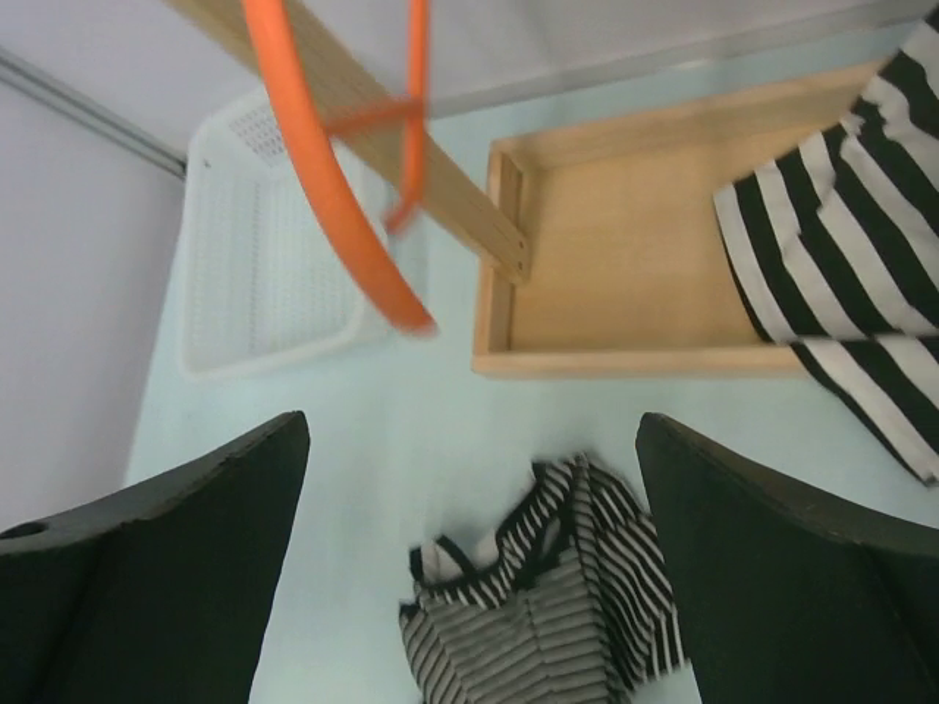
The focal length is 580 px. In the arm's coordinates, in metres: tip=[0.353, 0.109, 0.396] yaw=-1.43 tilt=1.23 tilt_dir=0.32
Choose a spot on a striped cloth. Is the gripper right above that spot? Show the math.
Striped cloth: pixel (829, 228)
Spot straight below the gripper: (683, 497)
Offset right in the picture ≈ 0.135 m
Offset up in the picture ≈ 0.198 m
Picture right, in the arm's axes = (cos(yaw), sin(yaw)) = (cos(-1.43), sin(-1.43)) = (0.140, -0.990)
Picture up, in the arm's axes = (-sin(yaw), cos(yaw)) = (0.990, 0.140)
Move = offset right × picture right + offset up × picture up = 0.135 × (0.140, -0.990) + 0.198 × (0.990, 0.140) = (0.215, -0.106) m
Target = tip + move = (0.353, 0.109) + (0.215, -0.106) = (0.568, 0.003) m
Length of the move = √(0.215² + (-0.106)²) = 0.240 m
Lined up (within 0.02 m)? 0.240 ≥ 0.02, so no
